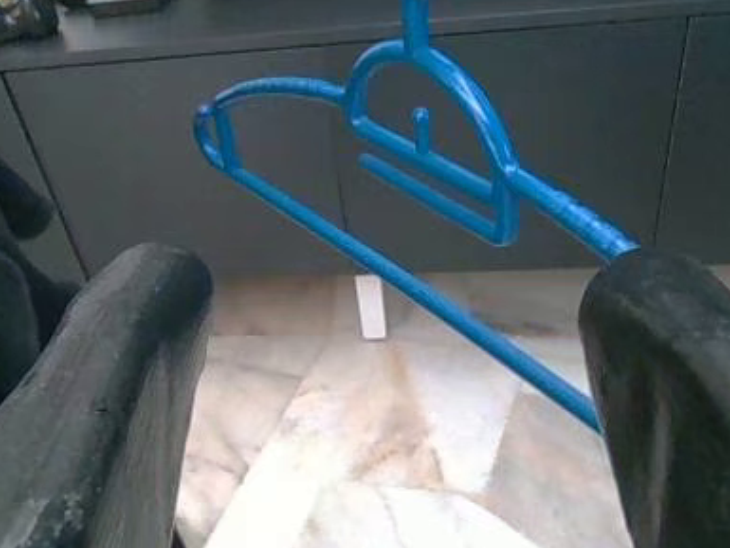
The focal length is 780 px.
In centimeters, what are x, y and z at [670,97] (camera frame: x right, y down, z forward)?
(31.3, -18.2, 79.3)

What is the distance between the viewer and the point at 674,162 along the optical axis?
2.751 ft

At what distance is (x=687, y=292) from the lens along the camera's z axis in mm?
84

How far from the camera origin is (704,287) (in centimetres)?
8.5

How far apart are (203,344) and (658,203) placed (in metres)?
0.850

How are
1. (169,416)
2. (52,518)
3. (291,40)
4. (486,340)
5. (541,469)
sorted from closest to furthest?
(52,518)
(169,416)
(486,340)
(291,40)
(541,469)

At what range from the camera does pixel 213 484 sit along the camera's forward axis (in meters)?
1.014

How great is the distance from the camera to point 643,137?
82.1 centimetres

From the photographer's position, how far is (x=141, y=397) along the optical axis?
7.0 centimetres

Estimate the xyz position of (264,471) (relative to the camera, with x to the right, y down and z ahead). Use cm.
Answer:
(-13.5, 26.1, 101.9)

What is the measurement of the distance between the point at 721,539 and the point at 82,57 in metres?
0.869

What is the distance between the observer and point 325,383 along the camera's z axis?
3.694 feet

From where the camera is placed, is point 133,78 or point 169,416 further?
point 133,78

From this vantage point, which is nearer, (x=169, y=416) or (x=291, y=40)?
(x=169, y=416)

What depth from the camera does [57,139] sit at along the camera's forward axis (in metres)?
0.890

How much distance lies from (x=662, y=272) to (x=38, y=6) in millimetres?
941

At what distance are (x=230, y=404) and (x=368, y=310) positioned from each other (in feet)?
0.805

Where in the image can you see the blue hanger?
(444, 175)
